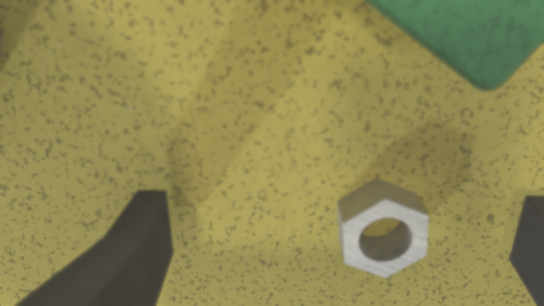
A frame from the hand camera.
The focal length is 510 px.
<question>Estimate the left/right move needed to align the gripper with the nut. [centimeters]</question>
<answer>Right 1.3cm.</answer>
<question>How far must I push the gripper forward so the fingertips line up with the nut, in centimeters?</question>
<answer>0.5cm.</answer>
<question>does the tool need to go right to center on the surface at (x=146, y=130)
Write 1 for yes and 0 for no.</question>
<answer>0</answer>
<question>Determine whether the gripper is lined up with the surface at (x=281, y=229) to a tolerance of 4cm. Write 1 for yes and 0 for no.</question>
<answer>1</answer>
<question>How much do the fingers need to go left or right to get in line with the surface at (x=480, y=144), in centimeters?</question>
<answer>Right 3.2cm.</answer>
<question>How far vertically does the nut sit from the gripper's forward line, in the gripper's own frame, in centimeters?</question>
<answer>Down 0.9cm.</answer>
<question>Seen from my wrist camera, is the surface at (x=480, y=144) above or below my line, and how far, in centimeters?</question>
<answer>Up 1.6cm.</answer>
